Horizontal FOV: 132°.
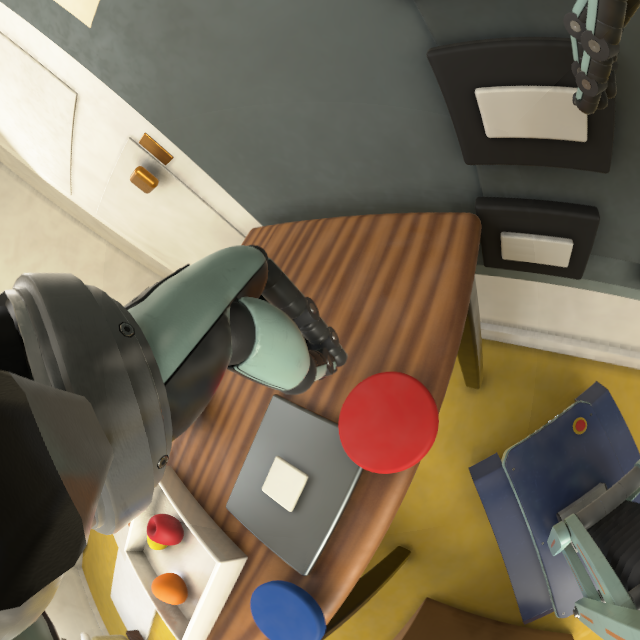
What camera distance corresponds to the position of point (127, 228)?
1.164 meters

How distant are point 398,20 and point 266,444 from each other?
0.489m

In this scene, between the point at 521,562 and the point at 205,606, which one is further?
the point at 521,562

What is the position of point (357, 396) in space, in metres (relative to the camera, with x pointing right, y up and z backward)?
(0.034, -0.069, -0.242)

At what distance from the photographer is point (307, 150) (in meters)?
0.376

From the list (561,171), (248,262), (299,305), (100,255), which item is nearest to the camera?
(248,262)

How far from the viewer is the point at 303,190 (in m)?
0.477

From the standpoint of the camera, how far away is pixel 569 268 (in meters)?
0.296

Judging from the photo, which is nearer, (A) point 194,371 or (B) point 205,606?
(A) point 194,371

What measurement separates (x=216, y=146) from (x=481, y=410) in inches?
42.61

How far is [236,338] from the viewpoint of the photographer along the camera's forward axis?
8.5 cm

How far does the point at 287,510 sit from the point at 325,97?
49.3 centimetres

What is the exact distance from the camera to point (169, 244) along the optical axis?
1.143 meters

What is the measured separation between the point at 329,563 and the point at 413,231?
16.39 inches

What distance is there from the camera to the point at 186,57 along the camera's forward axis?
0.776 ft

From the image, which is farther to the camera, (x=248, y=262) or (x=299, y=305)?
(x=299, y=305)

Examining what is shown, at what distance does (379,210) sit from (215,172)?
1.164 ft

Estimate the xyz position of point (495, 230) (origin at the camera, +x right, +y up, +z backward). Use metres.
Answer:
(0.248, 0.126, -0.325)

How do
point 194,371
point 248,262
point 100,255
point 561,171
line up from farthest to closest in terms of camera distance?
1. point 100,255
2. point 561,171
3. point 248,262
4. point 194,371

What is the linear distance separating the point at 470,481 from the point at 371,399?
2.766ft

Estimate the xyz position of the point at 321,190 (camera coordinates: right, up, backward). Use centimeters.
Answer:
(0.3, 23.1, -45.9)

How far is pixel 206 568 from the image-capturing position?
26.6 centimetres

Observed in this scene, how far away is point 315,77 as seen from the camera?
246 millimetres
